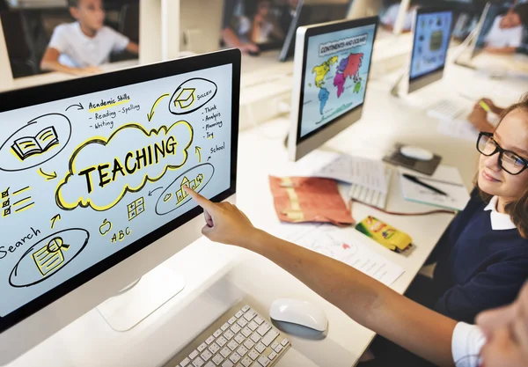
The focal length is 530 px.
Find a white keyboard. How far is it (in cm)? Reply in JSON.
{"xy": [370, 193], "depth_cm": 144.7}
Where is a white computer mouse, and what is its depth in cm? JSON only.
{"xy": [298, 313], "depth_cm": 104.2}
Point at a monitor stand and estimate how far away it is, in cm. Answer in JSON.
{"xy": [141, 298], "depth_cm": 106.8}
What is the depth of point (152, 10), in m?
1.43
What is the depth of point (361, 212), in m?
1.38
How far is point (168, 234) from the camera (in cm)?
102.3
